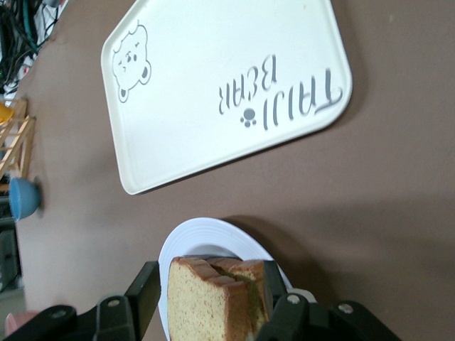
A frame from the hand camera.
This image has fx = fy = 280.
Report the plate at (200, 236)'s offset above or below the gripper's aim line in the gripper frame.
2.7 centimetres down
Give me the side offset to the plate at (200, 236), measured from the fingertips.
2.0 centimetres left
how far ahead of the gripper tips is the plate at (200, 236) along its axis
roughly 13.7 centimetres
